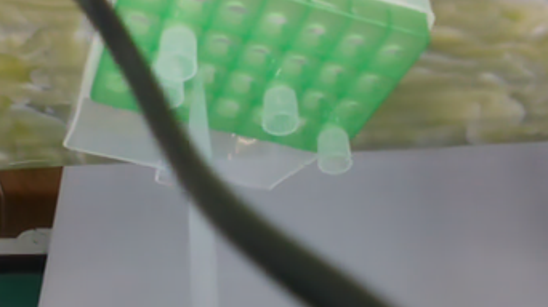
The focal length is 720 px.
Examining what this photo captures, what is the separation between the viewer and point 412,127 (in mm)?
549

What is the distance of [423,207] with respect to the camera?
703mm

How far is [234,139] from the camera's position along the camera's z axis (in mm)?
370

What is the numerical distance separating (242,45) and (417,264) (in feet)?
1.43

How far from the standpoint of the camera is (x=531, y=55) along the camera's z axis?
49.3 centimetres

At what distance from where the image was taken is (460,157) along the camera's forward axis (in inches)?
28.80

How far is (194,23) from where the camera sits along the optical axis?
0.901 feet

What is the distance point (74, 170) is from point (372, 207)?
29.1 centimetres

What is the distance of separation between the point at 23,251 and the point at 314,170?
42.8cm

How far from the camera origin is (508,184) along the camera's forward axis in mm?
719

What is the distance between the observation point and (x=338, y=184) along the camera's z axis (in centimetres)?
70.7

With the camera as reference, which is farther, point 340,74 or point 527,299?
point 527,299

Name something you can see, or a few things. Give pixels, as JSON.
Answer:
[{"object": "black cable", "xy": [231, 199]}]

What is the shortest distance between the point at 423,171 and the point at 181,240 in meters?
0.25

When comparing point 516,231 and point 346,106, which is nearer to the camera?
point 346,106

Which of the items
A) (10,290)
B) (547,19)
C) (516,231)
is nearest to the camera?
(547,19)

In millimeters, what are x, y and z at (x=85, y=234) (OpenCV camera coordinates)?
(-174, 74, 655)

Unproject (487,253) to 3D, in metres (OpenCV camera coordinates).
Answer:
(0.196, 0.093, 0.681)
